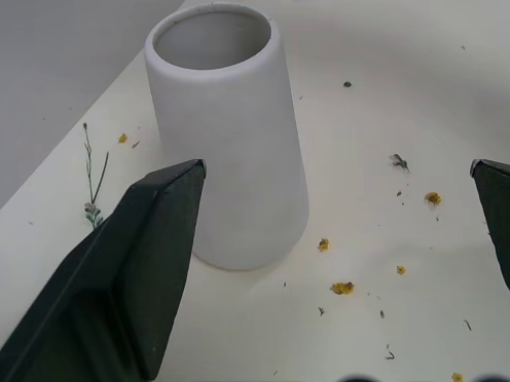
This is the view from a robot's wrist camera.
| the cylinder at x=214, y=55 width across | 6 centimeters. |
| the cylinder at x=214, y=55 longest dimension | 14 centimeters. |
